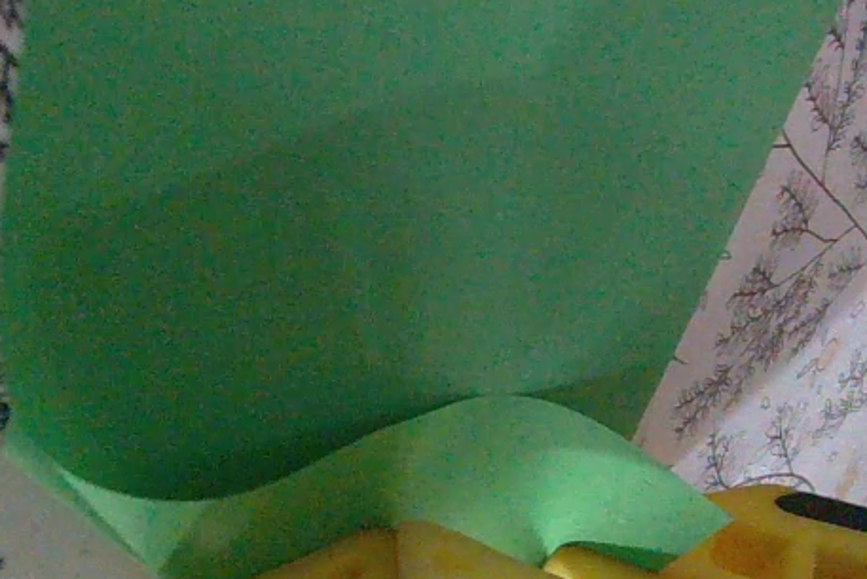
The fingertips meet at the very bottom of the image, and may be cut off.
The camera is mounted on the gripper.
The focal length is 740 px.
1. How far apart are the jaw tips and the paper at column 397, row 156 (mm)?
53
